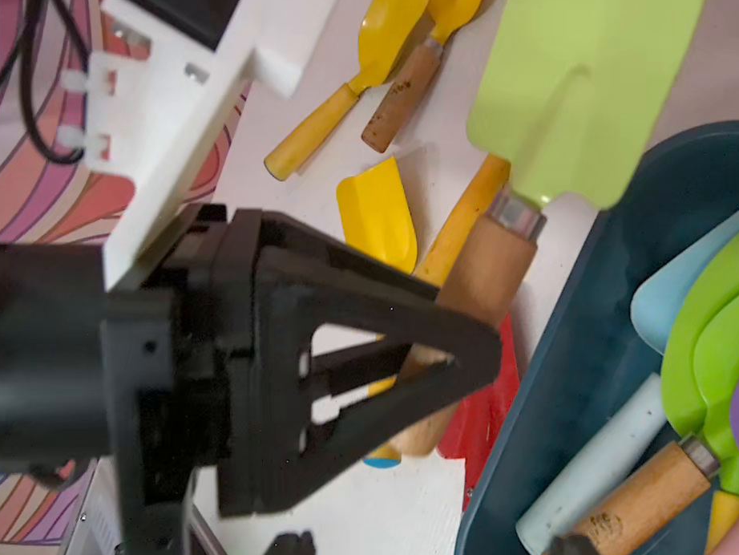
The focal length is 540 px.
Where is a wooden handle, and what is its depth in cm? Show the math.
Position in the image: (410, 85)
Edge pixels: (373, 148), (437, 40)
Size in the image = sqrt((437 - 373)**2 + (148 - 40)**2) = 126 px
True size ~ 9.1 cm
Distance = focal length * true size / size in the image = 540 * 9.1 / 126 = 39.0 cm
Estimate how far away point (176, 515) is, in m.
0.13
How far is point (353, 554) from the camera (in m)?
0.37
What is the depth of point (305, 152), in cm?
47.8
